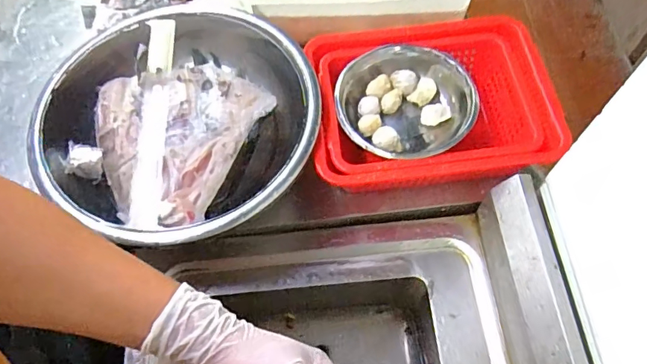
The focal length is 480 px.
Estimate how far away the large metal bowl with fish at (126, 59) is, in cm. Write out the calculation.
Edge pixels: (28, 130), (320, 130)
True span ~ 39.2 cm
Span in pixels = 320 - 28 = 292 px
Depth = focal length * true span / span in pixels = 480 * 39.2 / 292 = 64.4 cm
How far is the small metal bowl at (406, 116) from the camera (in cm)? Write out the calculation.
Edge pixels: (334, 100), (479, 100)
True span ~ 19.6 cm
Span in pixels = 479 - 334 = 145 px
Depth = focal length * true span / span in pixels = 480 * 19.6 / 145 = 64.9 cm
